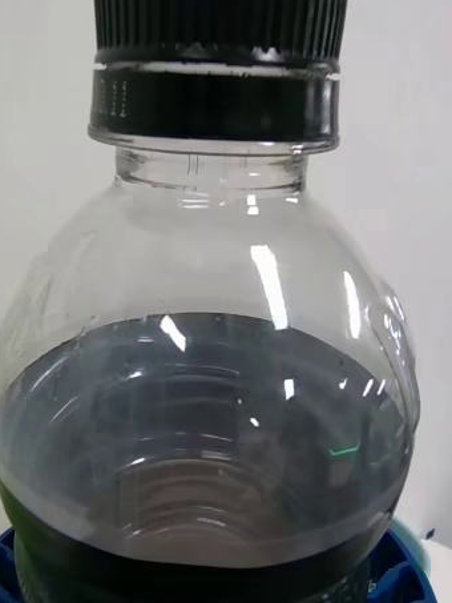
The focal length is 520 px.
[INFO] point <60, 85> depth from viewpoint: 30.2 centimeters
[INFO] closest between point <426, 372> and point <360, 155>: Point <360, 155>
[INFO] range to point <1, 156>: 28.8 centimeters
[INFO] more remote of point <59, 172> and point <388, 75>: Point <388, 75>
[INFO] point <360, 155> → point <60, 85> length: 28.7 centimeters
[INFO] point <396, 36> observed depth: 47.3 centimeters
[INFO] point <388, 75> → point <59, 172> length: 32.1 centimeters
